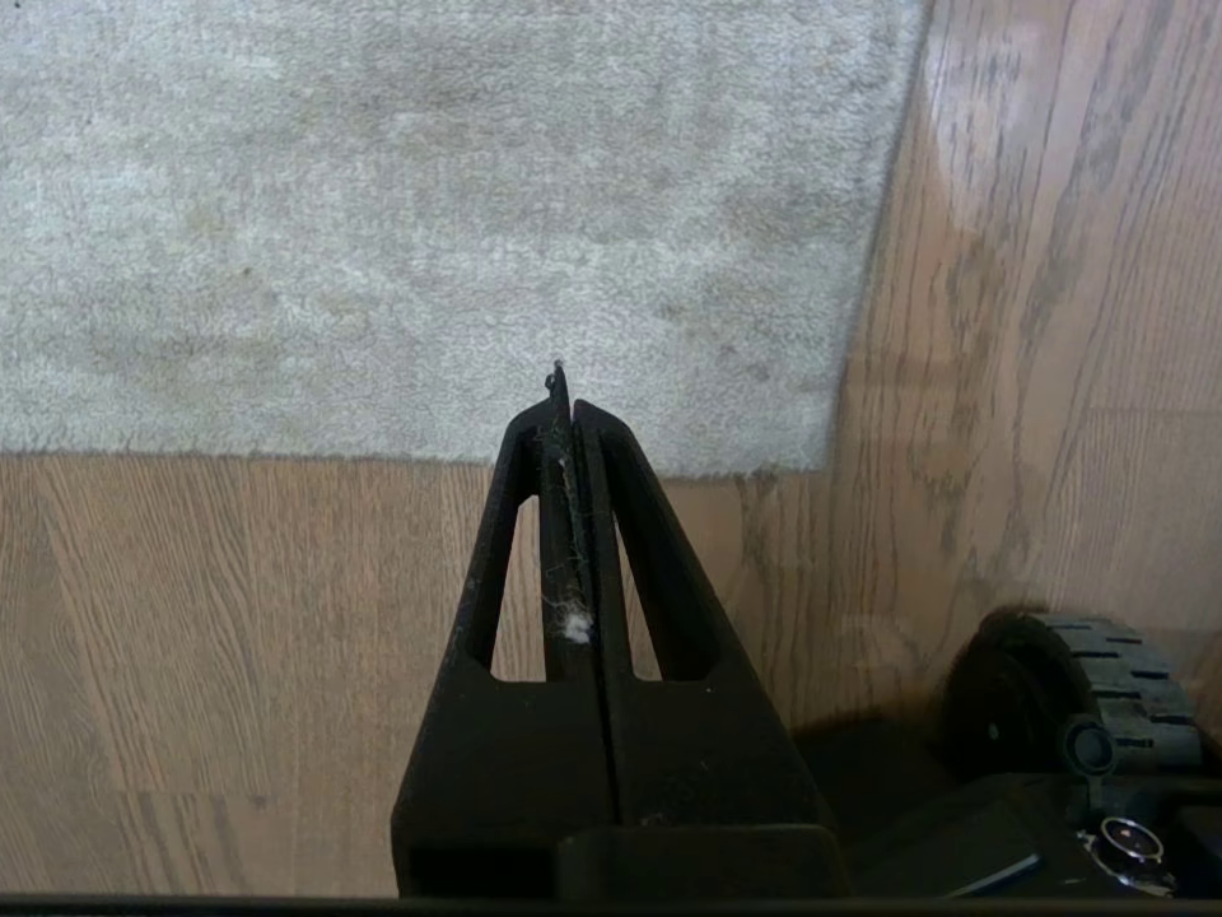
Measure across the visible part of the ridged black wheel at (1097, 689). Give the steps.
Real size ~ 13.7 cm
Opposite edges: (946, 693), (1180, 688)
Size in the image = sqrt((1180 - 946)**2 + (693 - 688)**2) = 234 px
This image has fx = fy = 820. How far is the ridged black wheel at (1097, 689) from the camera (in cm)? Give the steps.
Depth = focal length * real size / size in the image = 820 * 13.7 / 234 = 48.0 cm
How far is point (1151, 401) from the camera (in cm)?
47.5
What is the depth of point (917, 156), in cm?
42.4
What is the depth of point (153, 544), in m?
0.53
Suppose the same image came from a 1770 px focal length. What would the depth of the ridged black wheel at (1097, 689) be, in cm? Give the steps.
Depth = focal length * real size / size in the image = 1770 * 13.7 / 234 = 103.6 cm
